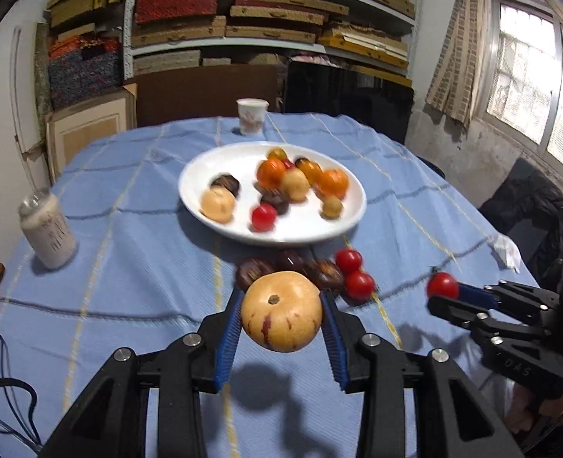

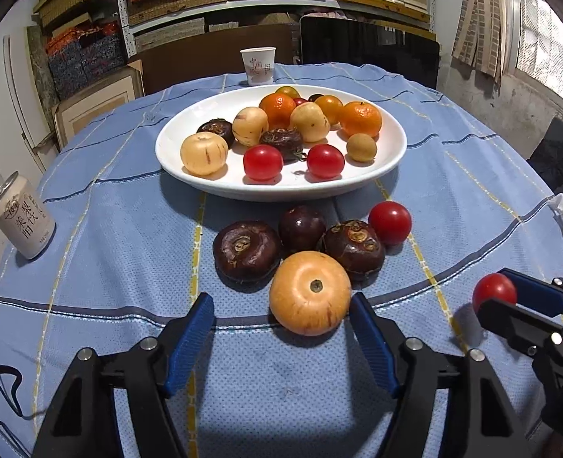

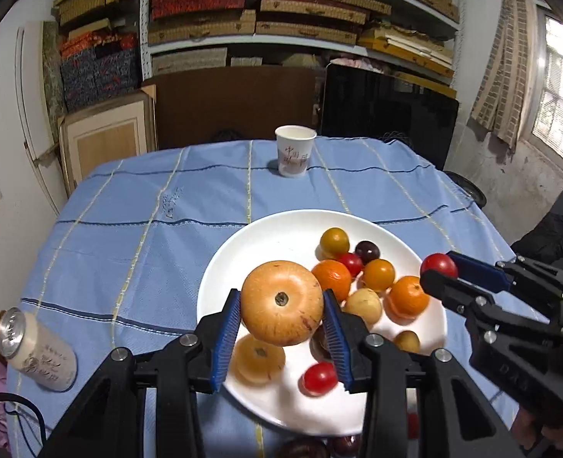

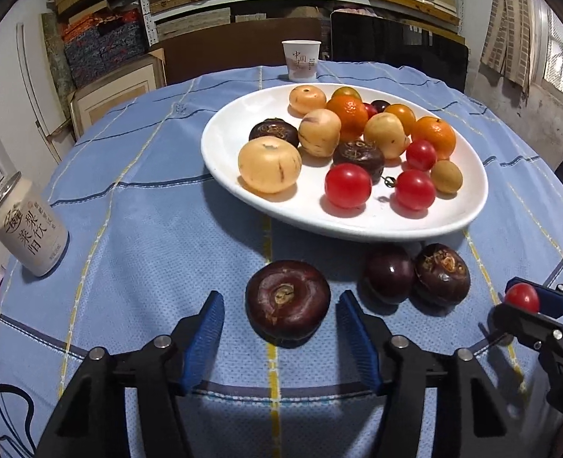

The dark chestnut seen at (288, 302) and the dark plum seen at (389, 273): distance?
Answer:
The Euclidean distance from the dark chestnut seen at (288, 302) to the dark plum seen at (389, 273) measures 0.053 m.
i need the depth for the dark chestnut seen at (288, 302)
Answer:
The camera is separated from the dark chestnut seen at (288, 302) by 0.105 m.
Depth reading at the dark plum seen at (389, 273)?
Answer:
The z-distance from the camera to the dark plum seen at (389, 273) is 0.109 m.
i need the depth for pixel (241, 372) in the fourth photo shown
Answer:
The camera's distance to pixel (241, 372) in the fourth photo shown comes out to 0.101 m.
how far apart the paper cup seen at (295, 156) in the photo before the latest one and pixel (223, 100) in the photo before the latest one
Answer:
The direct distance between the paper cup seen at (295, 156) in the photo before the latest one and pixel (223, 100) in the photo before the latest one works out to 0.873 m.
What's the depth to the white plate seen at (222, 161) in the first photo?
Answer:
In camera coordinates, the white plate seen at (222, 161) in the first photo has a depth of 0.372 m.
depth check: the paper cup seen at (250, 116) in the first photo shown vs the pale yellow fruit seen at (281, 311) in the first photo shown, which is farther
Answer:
Between the paper cup seen at (250, 116) in the first photo shown and the pale yellow fruit seen at (281, 311) in the first photo shown, the greater distance from the camera belongs to the paper cup.
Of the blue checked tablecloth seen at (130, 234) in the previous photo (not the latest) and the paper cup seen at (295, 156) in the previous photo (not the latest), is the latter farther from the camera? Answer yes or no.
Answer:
Yes
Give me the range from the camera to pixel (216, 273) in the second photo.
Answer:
Looking through the camera, pixel (216, 273) in the second photo is about 0.147 m away.
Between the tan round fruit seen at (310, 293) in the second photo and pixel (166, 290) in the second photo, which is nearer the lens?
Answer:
Between pixel (166, 290) in the second photo and the tan round fruit seen at (310, 293) in the second photo, the one more in the foreground is the tan round fruit seen at (310, 293) in the second photo.
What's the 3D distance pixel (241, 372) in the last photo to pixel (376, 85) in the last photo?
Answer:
A string stretched from pixel (241, 372) in the last photo to pixel (376, 85) in the last photo would measure 0.508 m.
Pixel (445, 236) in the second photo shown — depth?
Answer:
The range from the camera to pixel (445, 236) in the second photo shown is 0.158 m.
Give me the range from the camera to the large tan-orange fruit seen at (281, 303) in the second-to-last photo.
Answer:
The estimated depth of the large tan-orange fruit seen at (281, 303) in the second-to-last photo from the camera is 0.101 m.
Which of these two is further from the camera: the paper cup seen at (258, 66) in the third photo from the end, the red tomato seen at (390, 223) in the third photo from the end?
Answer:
When the paper cup seen at (258, 66) in the third photo from the end and the red tomato seen at (390, 223) in the third photo from the end are compared by camera distance, the farther is the paper cup.
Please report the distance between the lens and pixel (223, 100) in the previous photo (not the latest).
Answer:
Relative to the camera, pixel (223, 100) in the previous photo (not the latest) sits at a depth of 1.032 m.
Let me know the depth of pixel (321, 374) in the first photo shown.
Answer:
The camera's distance to pixel (321, 374) in the first photo shown comes out to 0.164 m.
